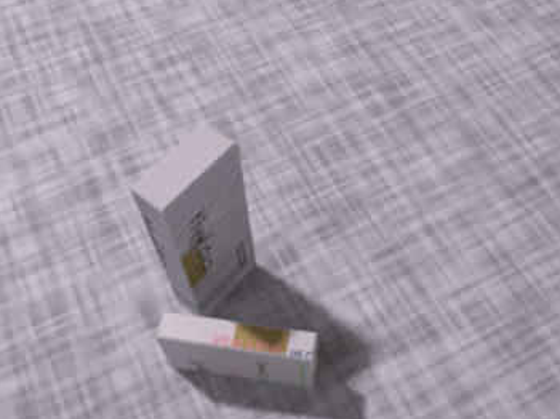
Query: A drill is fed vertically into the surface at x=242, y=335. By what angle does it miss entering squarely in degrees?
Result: 0 deg
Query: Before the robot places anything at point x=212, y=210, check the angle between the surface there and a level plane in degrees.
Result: 90 deg
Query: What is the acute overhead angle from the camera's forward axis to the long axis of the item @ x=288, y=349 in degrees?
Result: 77 deg
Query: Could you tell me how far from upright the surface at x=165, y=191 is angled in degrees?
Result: 90 deg
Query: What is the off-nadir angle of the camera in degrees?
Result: 32 deg
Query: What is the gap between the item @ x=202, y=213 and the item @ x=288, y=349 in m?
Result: 0.010 m
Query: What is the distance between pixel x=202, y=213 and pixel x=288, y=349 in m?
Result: 0.058 m
